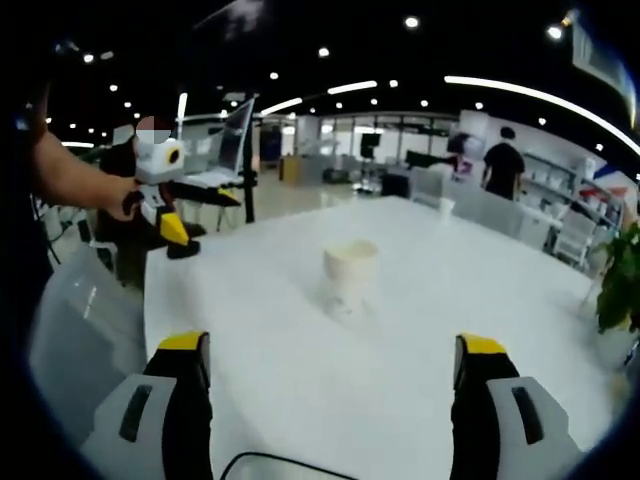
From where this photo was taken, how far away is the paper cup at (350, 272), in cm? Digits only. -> 27.2
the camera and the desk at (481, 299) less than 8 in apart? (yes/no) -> No
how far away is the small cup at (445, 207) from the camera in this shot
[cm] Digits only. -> 84.5
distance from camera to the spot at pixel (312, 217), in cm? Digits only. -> 75.4
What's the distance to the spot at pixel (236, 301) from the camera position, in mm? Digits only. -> 331
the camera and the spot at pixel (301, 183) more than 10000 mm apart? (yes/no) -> No
